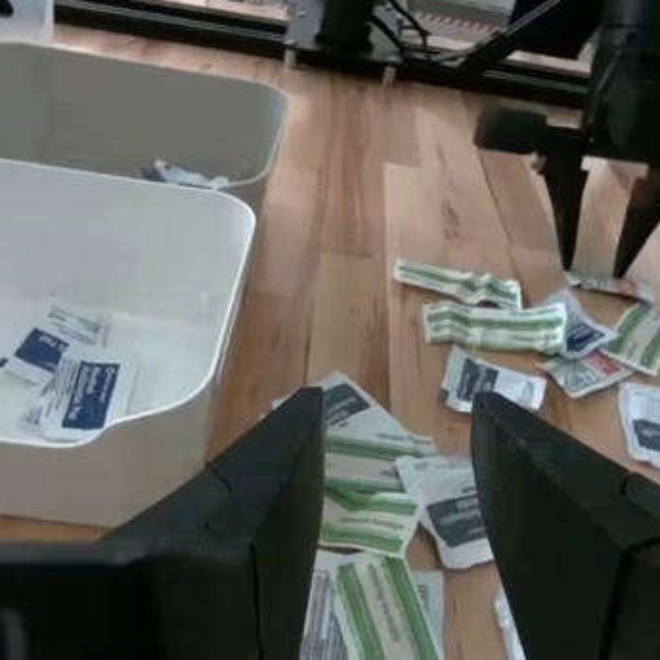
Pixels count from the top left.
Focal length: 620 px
To get closer to the small packet at x=473, y=375, which way should the gripper slide sideways in the camera's view, right or left?
A: left
B: right
B

If arms enter from the left and right edges of the photo and the nearer arm always does the grasp, should the left arm take the small packet at x=473, y=375?
A: yes
B: no
B

